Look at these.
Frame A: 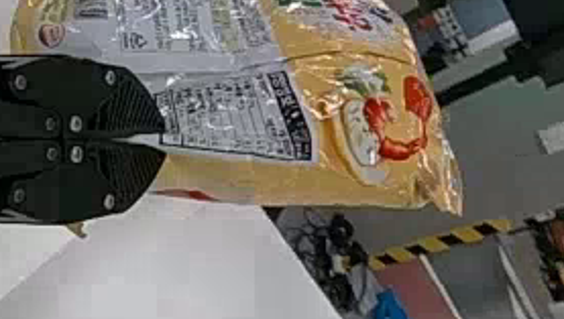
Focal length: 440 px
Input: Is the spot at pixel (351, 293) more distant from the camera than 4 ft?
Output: yes
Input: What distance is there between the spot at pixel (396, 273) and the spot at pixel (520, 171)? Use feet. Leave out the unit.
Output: 3.2
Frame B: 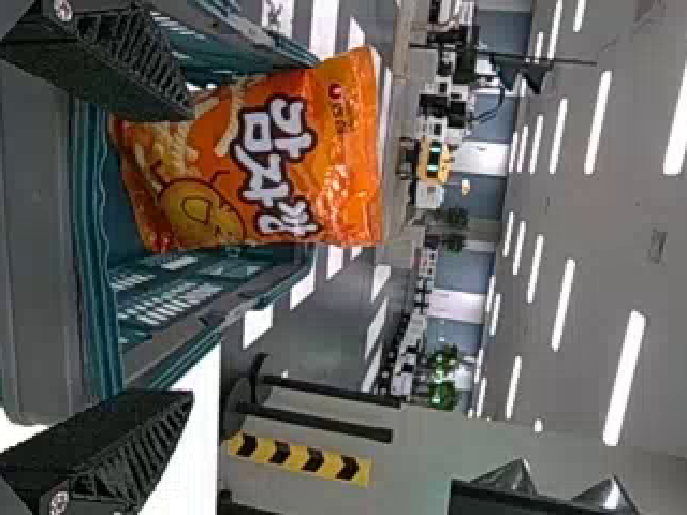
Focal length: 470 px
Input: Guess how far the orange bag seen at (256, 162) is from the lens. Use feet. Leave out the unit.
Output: 1.2
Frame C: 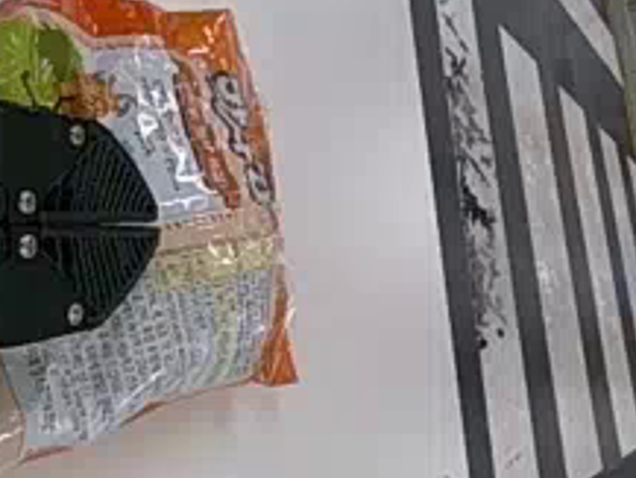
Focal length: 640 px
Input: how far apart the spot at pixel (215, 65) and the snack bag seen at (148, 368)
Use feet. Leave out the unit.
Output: 0.5
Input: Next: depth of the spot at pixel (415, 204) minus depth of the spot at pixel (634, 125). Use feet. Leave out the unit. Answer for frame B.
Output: 15.2
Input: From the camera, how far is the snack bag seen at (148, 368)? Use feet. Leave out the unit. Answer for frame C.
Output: 0.9
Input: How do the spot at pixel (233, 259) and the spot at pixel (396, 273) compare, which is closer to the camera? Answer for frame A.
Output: spot at pixel (233, 259)
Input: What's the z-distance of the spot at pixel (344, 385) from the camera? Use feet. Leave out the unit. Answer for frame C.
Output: 1.2
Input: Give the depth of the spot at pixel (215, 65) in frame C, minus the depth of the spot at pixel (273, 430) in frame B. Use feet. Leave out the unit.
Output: -7.7
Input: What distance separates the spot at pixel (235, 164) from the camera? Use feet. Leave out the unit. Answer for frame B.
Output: 1.3
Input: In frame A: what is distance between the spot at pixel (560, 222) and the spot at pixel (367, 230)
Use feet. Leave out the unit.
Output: 24.5
